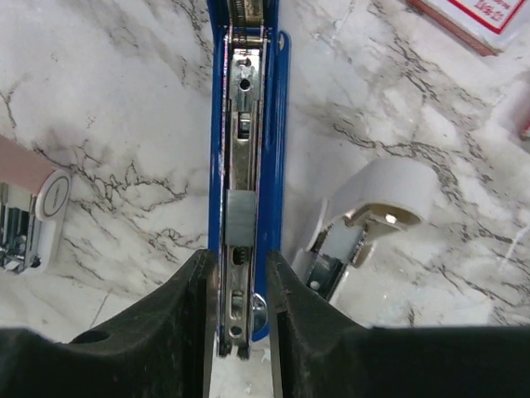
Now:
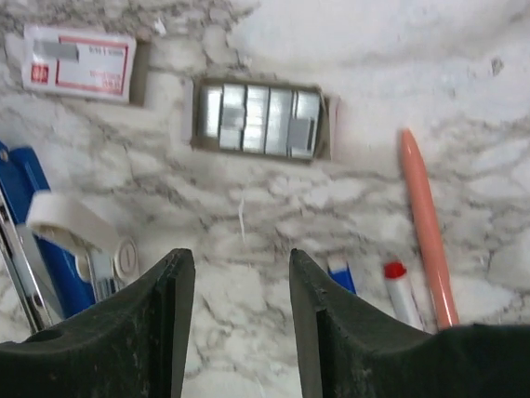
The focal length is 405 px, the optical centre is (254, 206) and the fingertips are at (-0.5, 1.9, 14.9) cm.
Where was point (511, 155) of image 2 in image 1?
out of view
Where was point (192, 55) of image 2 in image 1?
out of view
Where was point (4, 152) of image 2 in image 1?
[282, 38]
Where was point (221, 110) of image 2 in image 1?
out of view
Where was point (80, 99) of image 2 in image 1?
out of view
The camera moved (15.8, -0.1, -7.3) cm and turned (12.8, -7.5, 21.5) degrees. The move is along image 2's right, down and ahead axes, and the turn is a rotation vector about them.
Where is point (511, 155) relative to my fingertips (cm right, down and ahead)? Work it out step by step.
In image 1: out of view, so can't triangulate
Depth by eye ~ 21.5 cm
Right of the camera ~ 13.8 cm
Down from the camera ~ -2.7 cm
Offset = (right, down, depth) - fingertips = (13.8, -2.7, 21.5) - (-0.5, 1.9, 14.9) = (14.3, -4.6, 6.6) cm
Would closing now pinch that exact spot? no
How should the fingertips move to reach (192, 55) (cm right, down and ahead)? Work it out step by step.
In image 1: out of view, so can't triangulate
Depth by eye ~ 23.2 cm
Right of the camera = (x - centre x) * depth / focal length = (192 - 254) * 23.2 / 405 = -3.6 cm
Down from the camera = (y - centre y) * depth / focal length = (55 - 206) * 23.2 / 405 = -8.6 cm
Offset = (right, down, depth) - fingertips = (-3.6, -8.6, 23.2) - (-0.5, 1.9, 14.9) = (-3.1, -10.5, 8.3) cm
Would closing now pinch that exact spot? no
